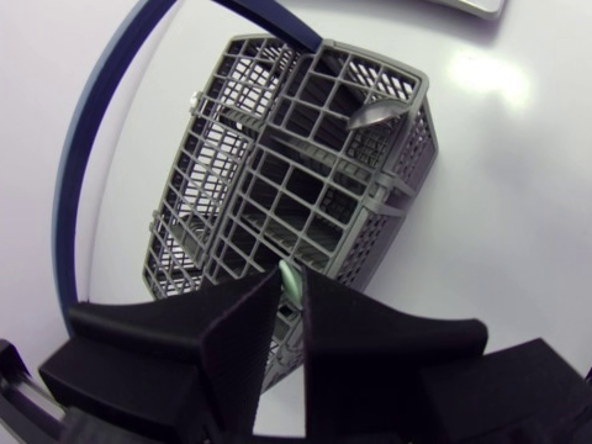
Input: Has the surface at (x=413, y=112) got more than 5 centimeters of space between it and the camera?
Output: yes
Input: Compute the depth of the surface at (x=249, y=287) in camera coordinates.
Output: Approximately 8.0 centimeters.
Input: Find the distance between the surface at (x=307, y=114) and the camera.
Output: Approximately 14.5 centimeters.
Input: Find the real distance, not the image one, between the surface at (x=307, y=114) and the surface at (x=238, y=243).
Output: About 8.5 centimeters apart.
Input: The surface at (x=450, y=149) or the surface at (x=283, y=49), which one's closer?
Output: the surface at (x=283, y=49)
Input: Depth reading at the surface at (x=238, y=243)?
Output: Maybe 16.5 centimeters.
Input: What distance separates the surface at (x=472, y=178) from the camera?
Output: Approximately 18.9 centimeters.
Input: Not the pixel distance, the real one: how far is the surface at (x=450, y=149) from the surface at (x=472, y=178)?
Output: approx 3.0 centimeters
